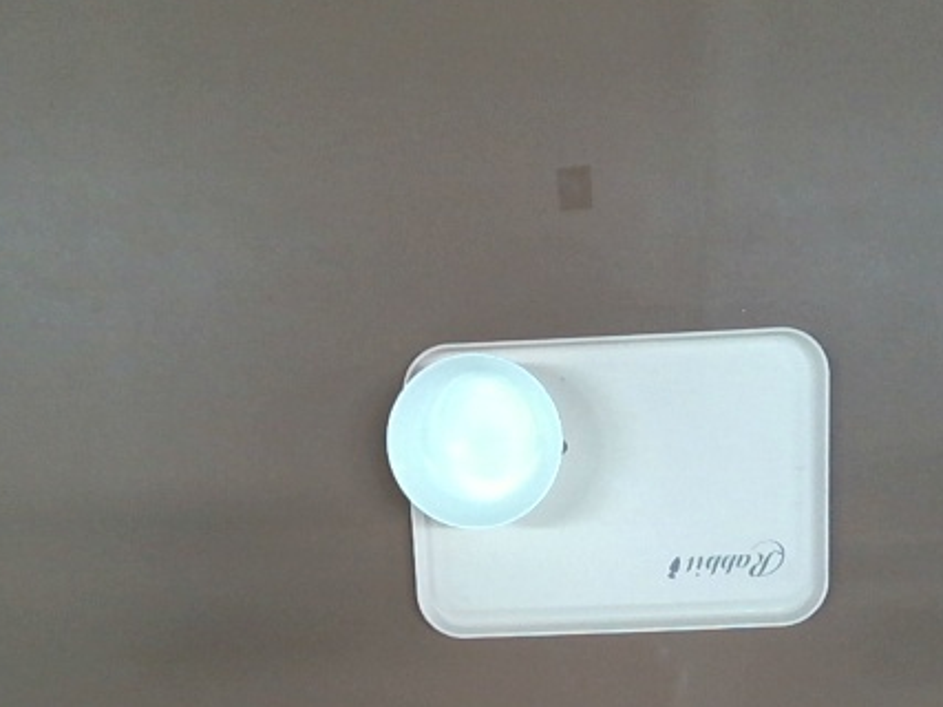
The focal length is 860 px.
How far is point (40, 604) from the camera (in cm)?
66.8
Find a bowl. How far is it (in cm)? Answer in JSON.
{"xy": [473, 425], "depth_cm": 61.2}
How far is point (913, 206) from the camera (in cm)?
59.8
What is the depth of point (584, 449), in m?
0.631
